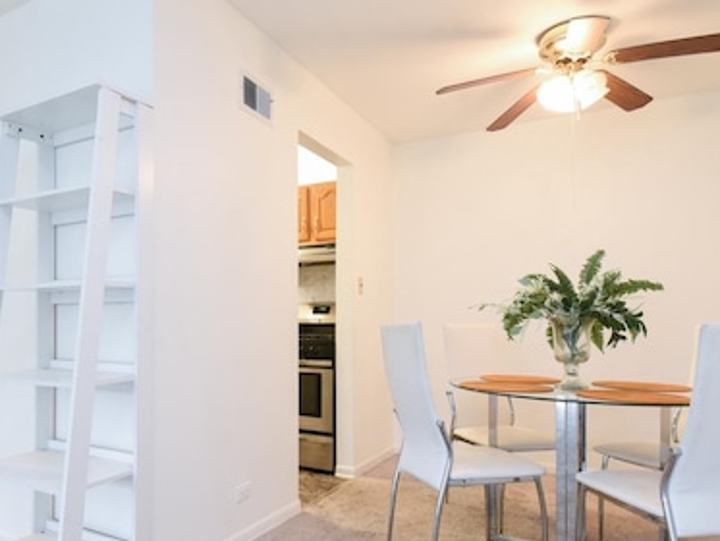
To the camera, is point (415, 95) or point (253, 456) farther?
point (415, 95)

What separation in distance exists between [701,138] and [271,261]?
9.76 ft

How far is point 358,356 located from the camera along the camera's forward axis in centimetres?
394

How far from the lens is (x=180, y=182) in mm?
2257

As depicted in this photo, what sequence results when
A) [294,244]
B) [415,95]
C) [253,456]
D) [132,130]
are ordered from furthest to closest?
[415,95] > [294,244] > [253,456] > [132,130]

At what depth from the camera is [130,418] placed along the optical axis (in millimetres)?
2076

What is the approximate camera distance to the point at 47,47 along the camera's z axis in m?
2.43

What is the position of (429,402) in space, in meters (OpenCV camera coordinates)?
(0.27, 0.55, 2.35)

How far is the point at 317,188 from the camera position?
447 centimetres

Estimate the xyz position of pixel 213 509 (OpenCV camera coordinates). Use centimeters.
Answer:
(-64, 103, 230)

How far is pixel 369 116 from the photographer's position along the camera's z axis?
420cm

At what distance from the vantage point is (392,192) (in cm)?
478

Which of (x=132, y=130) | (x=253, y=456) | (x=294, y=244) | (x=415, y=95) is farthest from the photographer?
(x=415, y=95)

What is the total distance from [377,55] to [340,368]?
1.98 m

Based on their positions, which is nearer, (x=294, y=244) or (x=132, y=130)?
(x=132, y=130)

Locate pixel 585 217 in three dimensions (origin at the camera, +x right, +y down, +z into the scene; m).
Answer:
(1.54, -0.35, 4.31)

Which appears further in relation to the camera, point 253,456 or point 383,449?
point 383,449

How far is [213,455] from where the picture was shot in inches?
91.7

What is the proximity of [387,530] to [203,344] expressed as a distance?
4.45ft

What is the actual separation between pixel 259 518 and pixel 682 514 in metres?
1.71

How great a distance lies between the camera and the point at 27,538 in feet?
6.35

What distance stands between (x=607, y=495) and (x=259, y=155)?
2.09m

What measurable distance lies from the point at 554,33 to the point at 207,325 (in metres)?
2.24
